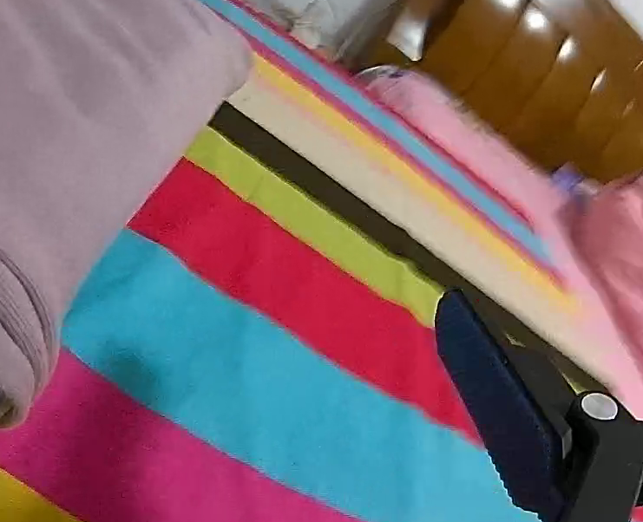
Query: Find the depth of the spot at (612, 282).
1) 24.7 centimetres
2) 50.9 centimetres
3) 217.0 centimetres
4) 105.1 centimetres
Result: 4
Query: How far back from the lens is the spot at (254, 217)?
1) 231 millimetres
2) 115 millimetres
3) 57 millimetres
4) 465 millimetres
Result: 1
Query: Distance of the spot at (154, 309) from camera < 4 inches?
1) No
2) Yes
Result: 1
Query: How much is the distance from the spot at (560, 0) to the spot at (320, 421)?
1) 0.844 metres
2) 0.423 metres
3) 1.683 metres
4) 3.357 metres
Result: 3
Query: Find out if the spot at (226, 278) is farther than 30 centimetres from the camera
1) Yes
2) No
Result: 2
